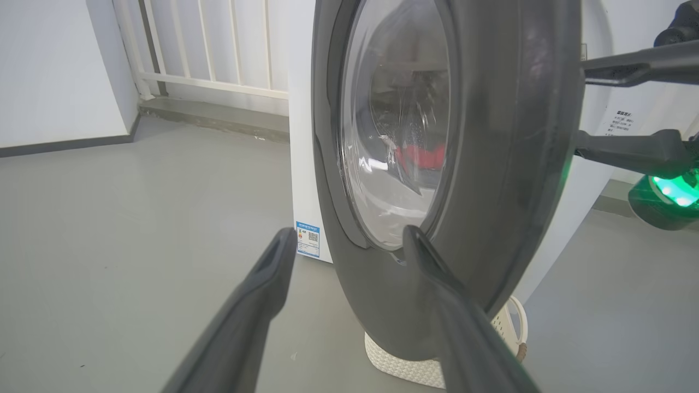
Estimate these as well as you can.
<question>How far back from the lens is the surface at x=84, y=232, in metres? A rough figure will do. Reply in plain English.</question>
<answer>In this image, the depth of the surface at x=84, y=232 is roughly 0.81 metres.</answer>
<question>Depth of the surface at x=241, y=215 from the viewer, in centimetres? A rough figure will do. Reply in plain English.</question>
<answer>The z-distance from the camera to the surface at x=241, y=215 is 94 centimetres.</answer>
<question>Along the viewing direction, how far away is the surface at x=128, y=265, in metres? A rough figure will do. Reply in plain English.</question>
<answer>Seen from the camera, the surface at x=128, y=265 lies at a depth of 0.72 metres.</answer>
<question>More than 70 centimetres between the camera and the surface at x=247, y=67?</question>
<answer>Yes</answer>
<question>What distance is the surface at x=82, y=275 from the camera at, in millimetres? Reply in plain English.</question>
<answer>The surface at x=82, y=275 appears at a camera distance of 677 millimetres.</answer>
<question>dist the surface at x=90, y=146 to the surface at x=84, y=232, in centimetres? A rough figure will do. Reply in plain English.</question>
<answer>The distance separating the surface at x=90, y=146 and the surface at x=84, y=232 is roughly 85 centimetres.</answer>
